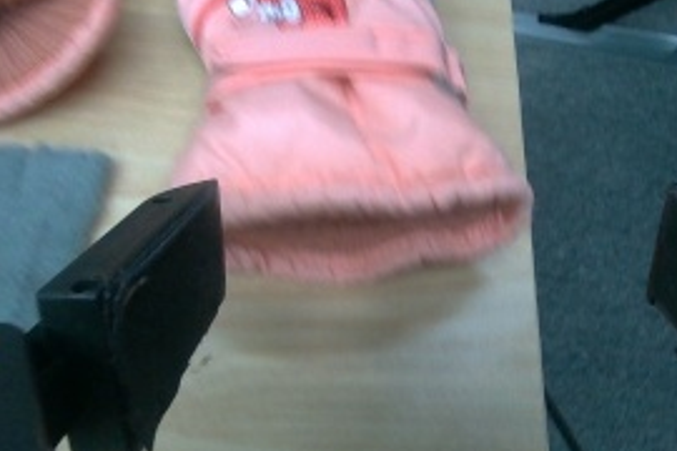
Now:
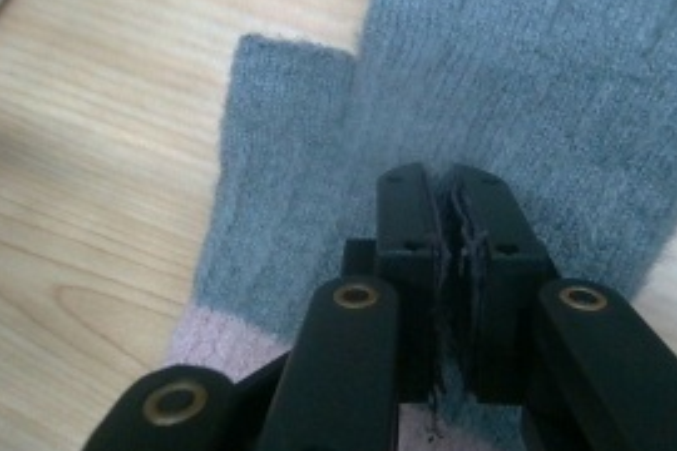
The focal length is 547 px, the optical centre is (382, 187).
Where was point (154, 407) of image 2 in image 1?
on the gripper
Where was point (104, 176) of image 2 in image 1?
out of view
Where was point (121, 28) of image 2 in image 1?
out of view
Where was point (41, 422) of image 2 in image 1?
out of view
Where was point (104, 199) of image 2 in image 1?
out of view
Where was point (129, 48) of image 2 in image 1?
out of view
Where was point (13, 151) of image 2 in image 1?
out of view
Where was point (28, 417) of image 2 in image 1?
out of view
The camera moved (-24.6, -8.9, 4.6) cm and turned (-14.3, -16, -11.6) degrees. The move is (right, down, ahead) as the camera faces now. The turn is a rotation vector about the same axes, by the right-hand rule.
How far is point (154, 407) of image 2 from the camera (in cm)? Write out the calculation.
Same point in image 1: it moves with the camera, so can't triangulate
Estimated depth ~ 5.4 cm
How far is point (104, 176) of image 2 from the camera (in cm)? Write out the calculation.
Same point in image 1: out of view, so can't triangulate
Estimated depth ~ 17.3 cm
